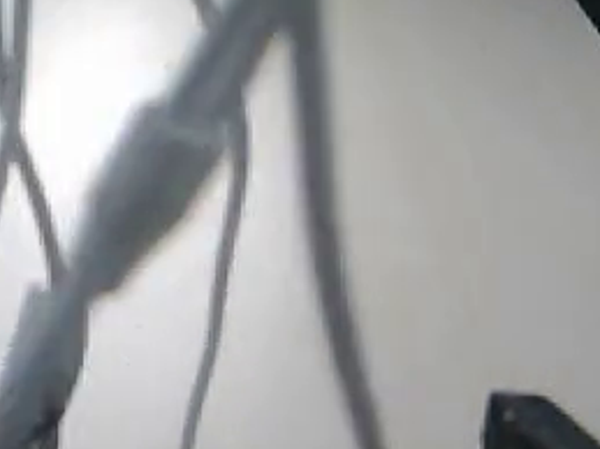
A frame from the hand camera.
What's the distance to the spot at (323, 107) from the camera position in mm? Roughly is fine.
558
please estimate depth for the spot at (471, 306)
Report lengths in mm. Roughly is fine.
475
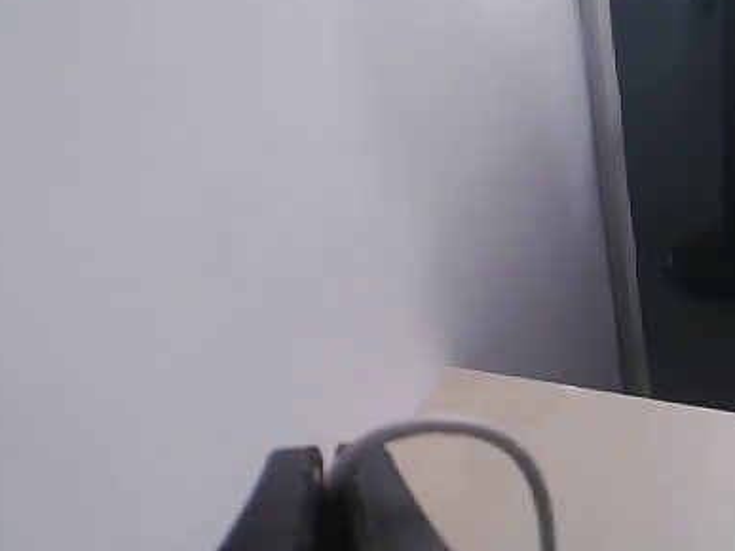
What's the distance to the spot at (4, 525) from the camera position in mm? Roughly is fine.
584
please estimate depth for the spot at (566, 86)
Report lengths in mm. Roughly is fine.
1353
